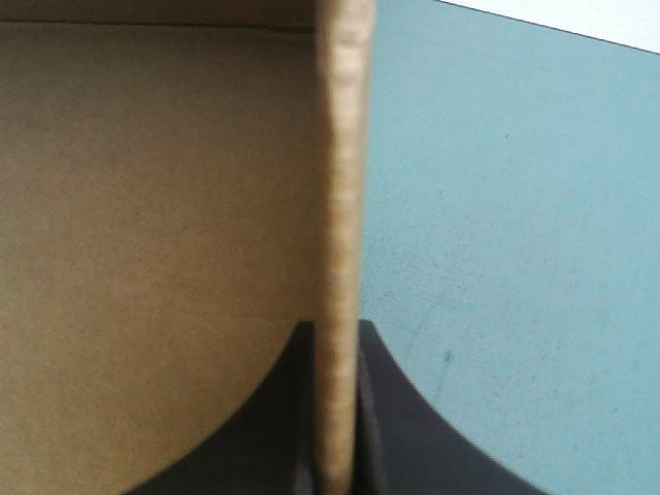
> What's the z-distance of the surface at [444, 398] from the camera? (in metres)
0.403 m
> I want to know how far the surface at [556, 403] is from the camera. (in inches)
15.8 in
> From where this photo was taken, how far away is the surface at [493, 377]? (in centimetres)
40.8 cm
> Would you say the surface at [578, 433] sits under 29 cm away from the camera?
no
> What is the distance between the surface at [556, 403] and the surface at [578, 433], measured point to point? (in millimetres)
25 mm
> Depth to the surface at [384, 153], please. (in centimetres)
47.7 cm
